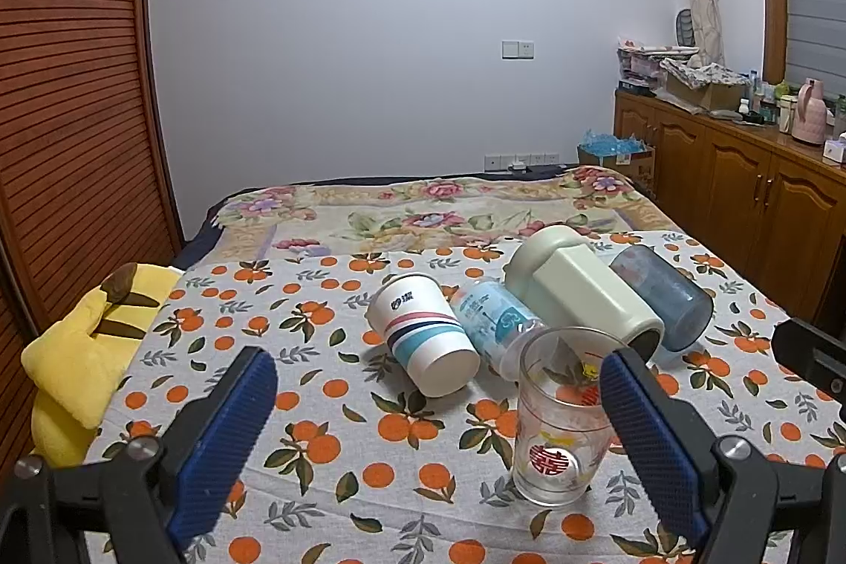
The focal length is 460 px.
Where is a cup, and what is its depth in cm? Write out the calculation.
Position in the image: (408, 310)
Opposite edges: (387, 283), (465, 384)
Span in pixels = √((465 - 387)² + (384 - 283)²) = 128 px
Real span ≈ 10.2 cm
Distance = focal length · real span / span in pixels = 460 · 10.2 / 128 = 36.7 cm
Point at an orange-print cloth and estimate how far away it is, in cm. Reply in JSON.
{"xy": [375, 554], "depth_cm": 21.4}
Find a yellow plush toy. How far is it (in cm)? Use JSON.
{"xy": [78, 363], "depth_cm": 41.8}
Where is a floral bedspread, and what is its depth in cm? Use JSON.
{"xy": [445, 212], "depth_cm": 134.3}
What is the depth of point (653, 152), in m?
2.027
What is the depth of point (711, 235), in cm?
169.5
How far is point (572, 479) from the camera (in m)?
0.227
